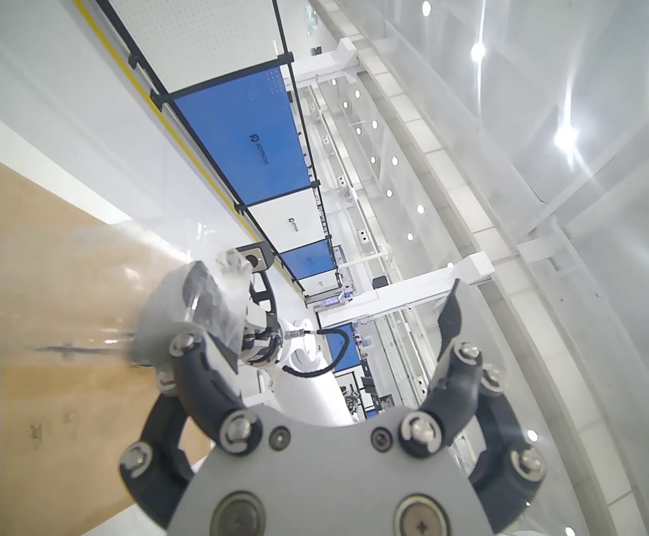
> Is it the surface at column 213, row 523 or the crumpled tape at column 202, row 298 that's closer to the camera?
surface at column 213, row 523
> How far from the camera would you say the surface at column 303, row 464 is (mm)?
53
> What distance separates the surface at column 205, row 409 from the camera (mm)?
65
